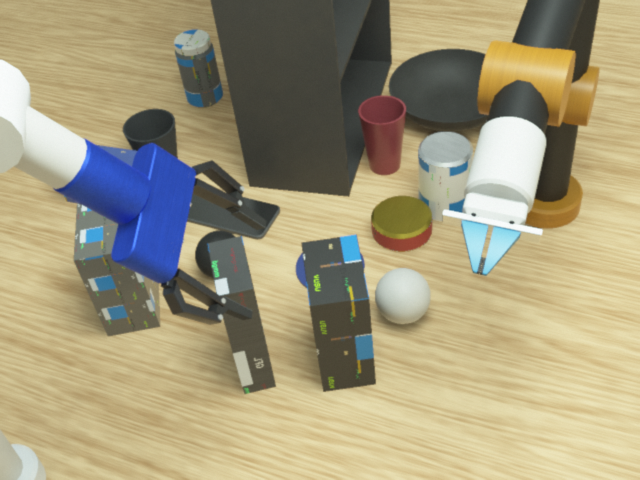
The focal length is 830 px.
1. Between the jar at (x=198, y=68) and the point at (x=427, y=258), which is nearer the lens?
The point at (x=427, y=258)
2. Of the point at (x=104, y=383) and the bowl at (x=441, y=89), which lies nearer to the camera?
The point at (x=104, y=383)
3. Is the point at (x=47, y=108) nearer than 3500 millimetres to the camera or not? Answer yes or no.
Yes
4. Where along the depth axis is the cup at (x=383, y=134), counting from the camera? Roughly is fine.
About 1198 millimetres
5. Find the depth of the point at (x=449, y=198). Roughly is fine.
About 1147 millimetres
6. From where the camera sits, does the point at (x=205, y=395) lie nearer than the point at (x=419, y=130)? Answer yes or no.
Yes
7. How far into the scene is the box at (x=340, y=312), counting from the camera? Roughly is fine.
About 900 millimetres
